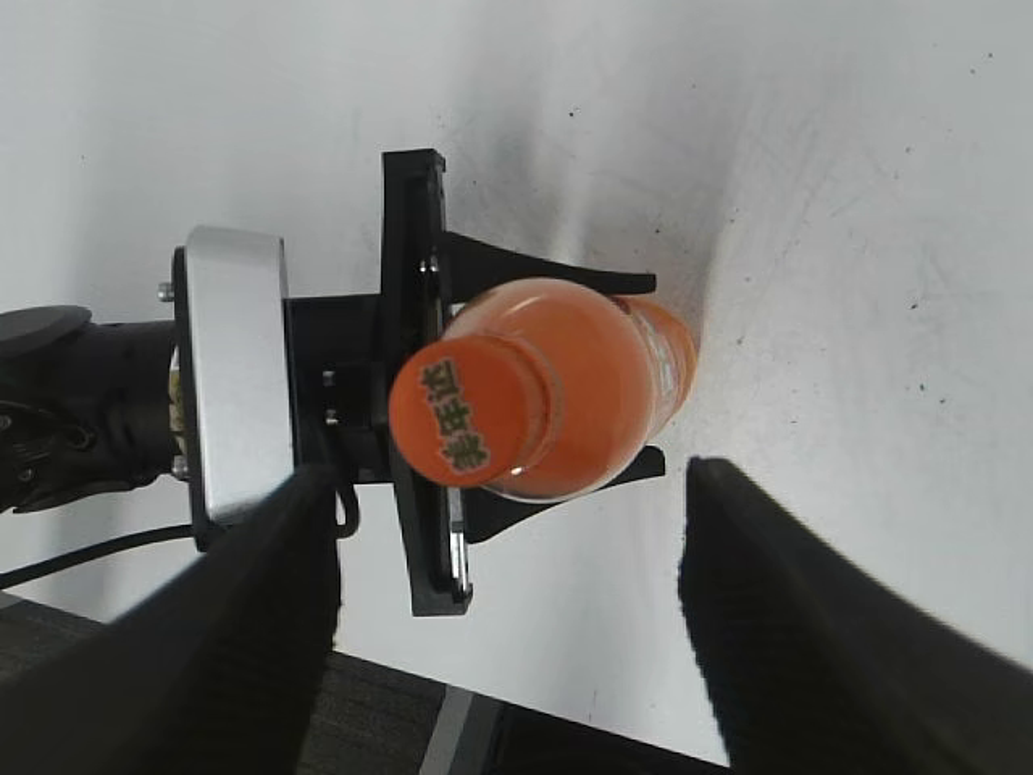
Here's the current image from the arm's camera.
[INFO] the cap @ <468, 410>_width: 3.1 centimeters.
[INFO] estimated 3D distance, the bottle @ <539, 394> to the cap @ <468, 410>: 1.6 centimeters.
